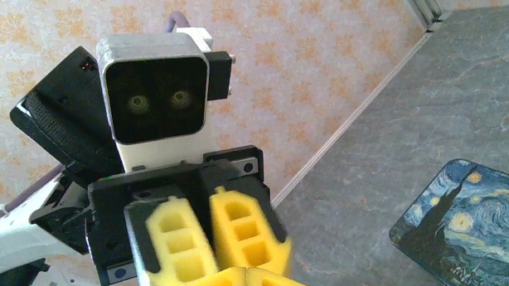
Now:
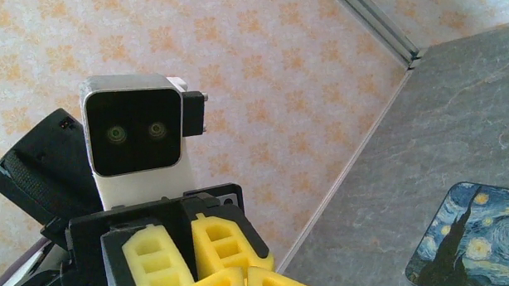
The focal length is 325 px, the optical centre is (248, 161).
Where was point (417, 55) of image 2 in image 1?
[439, 17]
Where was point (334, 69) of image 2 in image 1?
[352, 19]
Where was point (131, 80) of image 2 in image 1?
moved
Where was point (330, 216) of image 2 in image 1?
[322, 169]
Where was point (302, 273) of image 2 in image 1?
[287, 218]
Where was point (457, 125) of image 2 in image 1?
[464, 100]
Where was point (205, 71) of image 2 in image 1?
[218, 2]
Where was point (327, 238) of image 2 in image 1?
[316, 189]
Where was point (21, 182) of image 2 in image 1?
moved
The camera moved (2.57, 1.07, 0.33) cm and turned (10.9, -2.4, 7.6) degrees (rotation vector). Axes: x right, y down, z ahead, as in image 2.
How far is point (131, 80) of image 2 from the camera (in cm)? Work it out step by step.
In image 1: it moved, so can't triangulate
Depth ≈ 15.0 cm
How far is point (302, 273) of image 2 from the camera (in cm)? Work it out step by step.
In image 1: (287, 218)
Lens distortion: small
Without the rotation = (287, 218) rotated by (-10.9, 2.4, -7.6) degrees = (315, 278)
Disparity in x = 315 − 302 = 13 px
Pixels from centre = 315 − 248 = 67 px
Depth = (focal length × move right − pixels from centre × move ahead) ÷ disparity = (325 × 2.57 − 67 × 0.33) ÷ 13 = (835.25 − 22.11) ÷ 13 = 813.14 ÷ 13 = 62.5 cm
